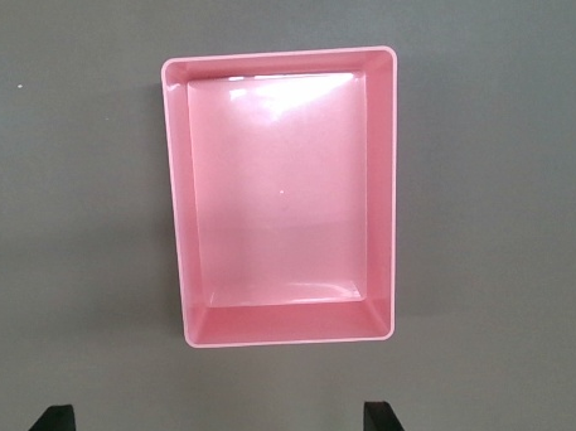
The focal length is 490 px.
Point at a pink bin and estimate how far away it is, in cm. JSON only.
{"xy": [281, 137], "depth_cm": 60.7}
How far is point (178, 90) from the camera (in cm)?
55.8
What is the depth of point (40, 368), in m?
0.687
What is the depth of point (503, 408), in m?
0.685
